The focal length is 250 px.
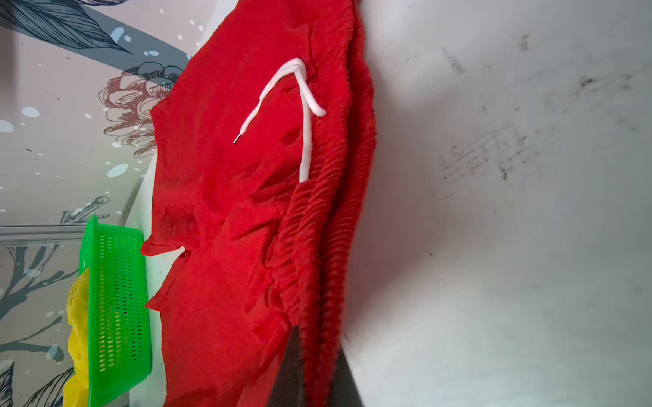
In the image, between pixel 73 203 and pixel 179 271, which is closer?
pixel 179 271

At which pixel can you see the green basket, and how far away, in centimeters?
[119, 303], 49.0 centimeters

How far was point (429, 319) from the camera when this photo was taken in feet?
0.524

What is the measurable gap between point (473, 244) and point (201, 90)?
0.355 metres

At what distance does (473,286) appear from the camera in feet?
0.476

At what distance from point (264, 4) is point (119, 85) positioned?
41.3 centimetres

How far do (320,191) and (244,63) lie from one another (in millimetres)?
196

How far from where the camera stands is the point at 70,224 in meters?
0.706

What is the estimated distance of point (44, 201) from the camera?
612 millimetres

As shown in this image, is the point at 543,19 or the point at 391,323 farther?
the point at 391,323

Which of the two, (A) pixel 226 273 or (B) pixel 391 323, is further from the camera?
(A) pixel 226 273

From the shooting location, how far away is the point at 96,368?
1.383ft

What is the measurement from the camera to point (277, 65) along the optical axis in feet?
0.779

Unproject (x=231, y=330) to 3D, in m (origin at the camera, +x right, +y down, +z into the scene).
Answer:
(-0.105, 0.132, 0.280)

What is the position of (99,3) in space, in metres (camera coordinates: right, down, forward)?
(-0.355, -0.294, 0.364)

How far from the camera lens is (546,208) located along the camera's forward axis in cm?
12.6

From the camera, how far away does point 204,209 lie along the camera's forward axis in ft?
1.018

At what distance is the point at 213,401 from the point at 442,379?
282mm
